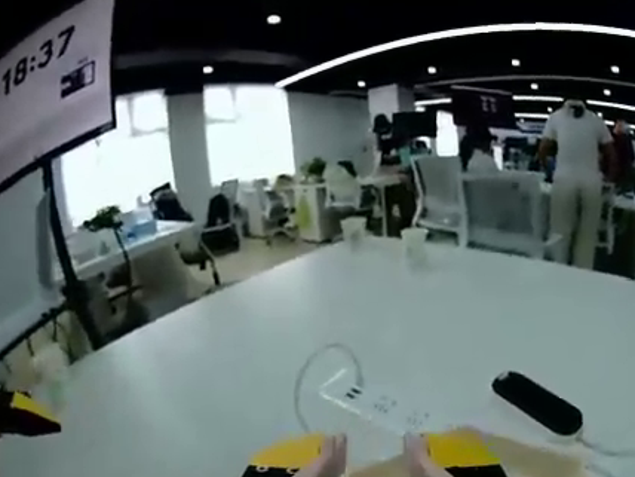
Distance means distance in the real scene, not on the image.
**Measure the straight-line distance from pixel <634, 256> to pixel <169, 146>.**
approximately 18.5 ft

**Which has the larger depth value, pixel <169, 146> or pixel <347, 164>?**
pixel <169, 146>

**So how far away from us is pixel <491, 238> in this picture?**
approximately 4.8 ft

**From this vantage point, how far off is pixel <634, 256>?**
approximately 4.8 ft

